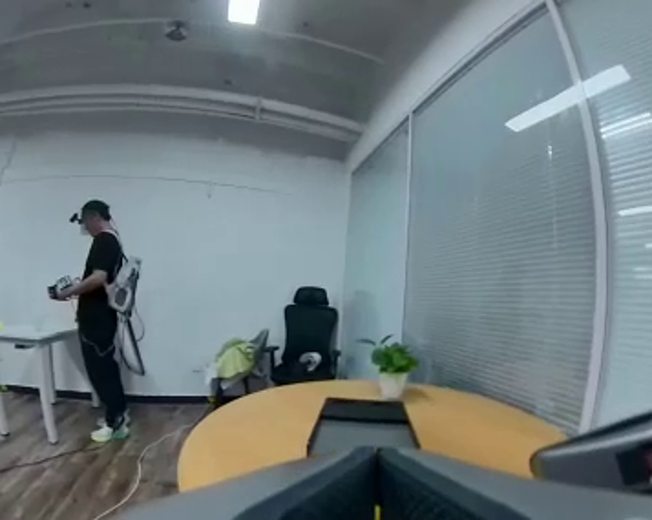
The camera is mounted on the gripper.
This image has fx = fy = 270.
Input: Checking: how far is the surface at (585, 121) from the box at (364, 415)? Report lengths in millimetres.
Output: roughly 1094 millimetres
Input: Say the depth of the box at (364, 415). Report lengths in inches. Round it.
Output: roughly 21 inches
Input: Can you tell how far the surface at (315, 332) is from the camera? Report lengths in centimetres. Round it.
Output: roughly 253 centimetres
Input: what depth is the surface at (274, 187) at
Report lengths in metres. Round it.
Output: roughly 2.83 metres
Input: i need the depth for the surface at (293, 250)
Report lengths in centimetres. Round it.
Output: roughly 279 centimetres
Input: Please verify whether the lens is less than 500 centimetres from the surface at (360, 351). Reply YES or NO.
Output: YES
